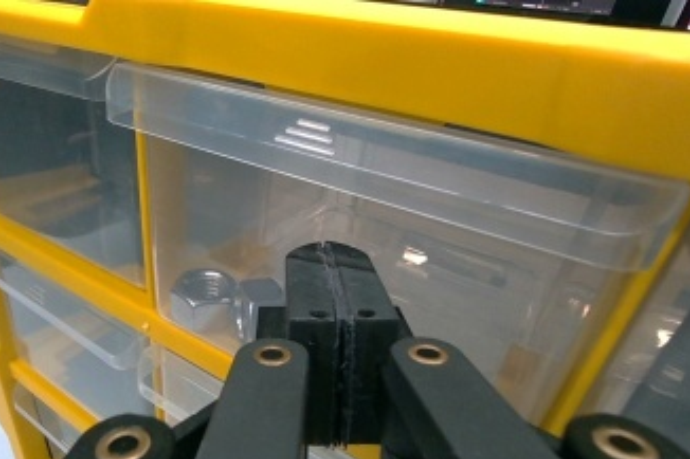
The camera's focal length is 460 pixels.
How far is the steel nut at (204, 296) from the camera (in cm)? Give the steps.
Real size ≈ 1.9 cm
Edge pixels: (204, 269), (204, 331)
Size in pixels = 331 − 269 = 62 px
Depth = focal length × real size ÷ size in pixels = 460 × 1.9 ÷ 62 = 14.1 cm
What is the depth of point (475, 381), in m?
0.067
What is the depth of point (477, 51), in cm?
7.3
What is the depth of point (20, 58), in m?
0.136
